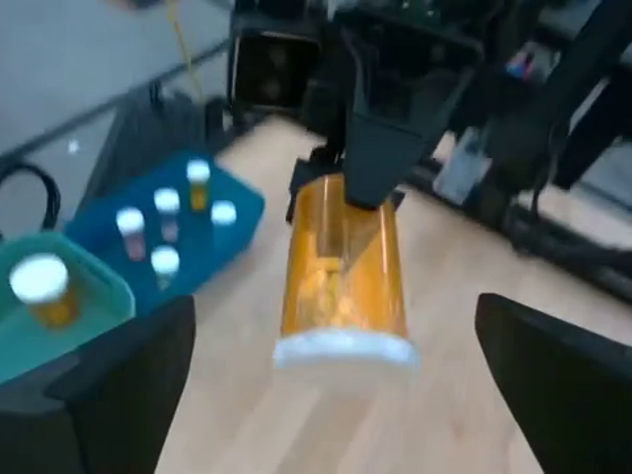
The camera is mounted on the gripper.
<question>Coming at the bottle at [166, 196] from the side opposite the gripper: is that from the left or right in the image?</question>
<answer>Left.</answer>
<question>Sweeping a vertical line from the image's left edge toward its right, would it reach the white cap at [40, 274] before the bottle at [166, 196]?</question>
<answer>Yes.</answer>
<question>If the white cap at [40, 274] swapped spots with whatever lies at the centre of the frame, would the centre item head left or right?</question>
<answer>Left.</answer>
